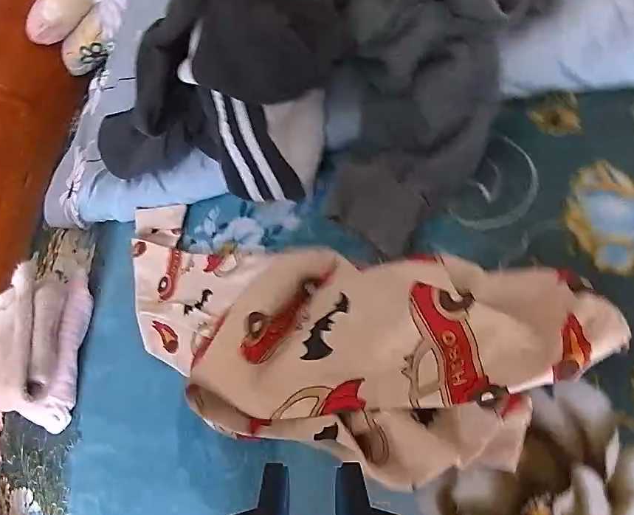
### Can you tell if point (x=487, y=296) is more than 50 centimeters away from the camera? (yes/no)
no

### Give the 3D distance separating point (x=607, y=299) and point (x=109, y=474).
around 59.0 centimeters

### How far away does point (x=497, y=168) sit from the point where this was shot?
around 34.8 centimeters

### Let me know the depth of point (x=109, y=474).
around 50.4 centimeters

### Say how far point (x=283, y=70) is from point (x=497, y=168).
around 18.9 centimeters

